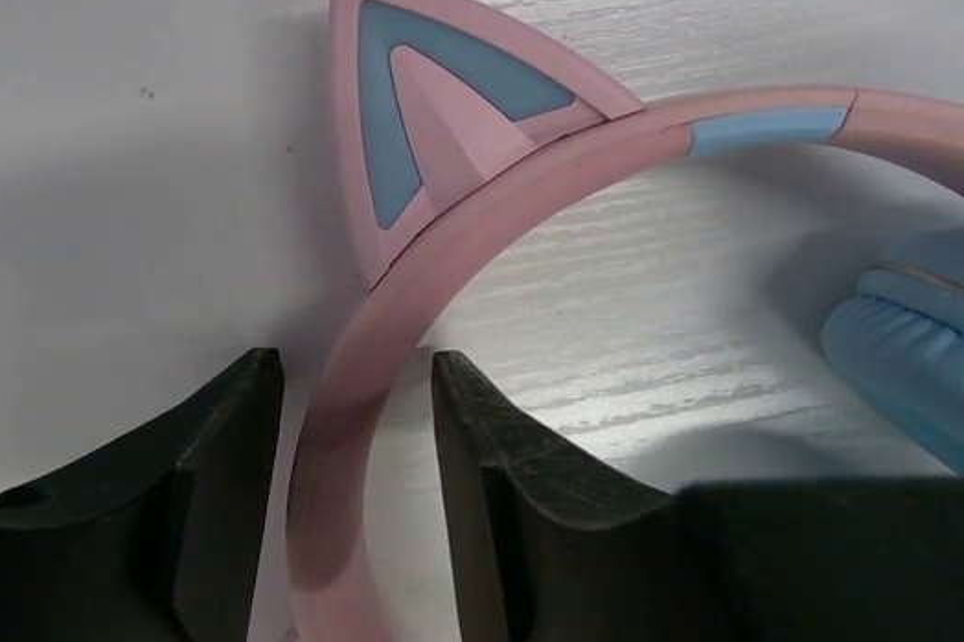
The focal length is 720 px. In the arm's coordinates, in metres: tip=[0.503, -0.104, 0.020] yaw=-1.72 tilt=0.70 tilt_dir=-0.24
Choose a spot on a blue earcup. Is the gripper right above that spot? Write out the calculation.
Blue earcup: pixel (893, 339)
Going straight down, the gripper lands at: (352, 362)
Gap right in the image ≈ 0.091 m
Gap up in the image ≈ 0.012 m
Image right, in the arm's axes = (cos(yaw), sin(yaw)) = (cos(-1.72), sin(-1.72)) = (-0.149, -0.989)
Image up, in the arm's axes = (-sin(yaw), cos(yaw)) = (0.989, -0.149)
Move = gap right × image right + gap up × image up = 0.091 × (-0.149, -0.989) + 0.012 × (0.989, -0.149) = (-0.002, -0.092) m
Target = tip + move = (0.503, -0.104) + (-0.002, -0.092) = (0.501, -0.196) m
Length of the move = √((-0.002)² + (-0.092)²) = 0.092 m
Lined up (within 0.02 m)? 0.092 ≥ 0.02, so no
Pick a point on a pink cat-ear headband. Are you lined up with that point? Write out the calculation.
Pink cat-ear headband: pixel (475, 127)
Going straight down, the gripper lands at: (352, 362)
Gap right in the image ≈ 0.019 m
Gap up in the image ≈ 0.047 m
Image right, in the arm's axes = (cos(yaw), sin(yaw)) = (cos(-1.72), sin(-1.72)) = (-0.149, -0.989)
Image up, in the arm's axes = (-sin(yaw), cos(yaw)) = (0.989, -0.149)
Move = gap right × image right + gap up × image up = 0.019 × (-0.149, -0.989) + 0.047 × (0.989, -0.149) = (0.044, -0.026) m
Target = tip + move = (0.503, -0.104) + (0.044, -0.026) = (0.547, -0.130) m
Length of the move = √(0.044² + (-0.026)²) = 0.051 m
Lined up (within 0.02 m)? 0.051 ≥ 0.02, so no
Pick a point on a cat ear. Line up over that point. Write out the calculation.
Cat ear: pixel (451, 89)
Going straight down, the gripper lands at: (352, 362)
Gap right in the image ≈ 0.015 m
Gap up in the image ≈ 0.053 m
Image right, in the arm's axes = (cos(yaw), sin(yaw)) = (cos(-1.72), sin(-1.72)) = (-0.149, -0.989)
Image up, in the arm's axes = (-sin(yaw), cos(yaw)) = (0.989, -0.149)
Move = gap right × image right + gap up × image up = 0.015 × (-0.149, -0.989) + 0.053 × (0.989, -0.149) = (0.050, -0.023) m
Target = tip + move = (0.503, -0.104) + (0.050, -0.023) = (0.553, -0.127) m
Length of the move = √(0.050² + (-0.023)²) = 0.055 m
Lined up to begin with (within 0.02 m)? 0.055 ≥ 0.02, so no
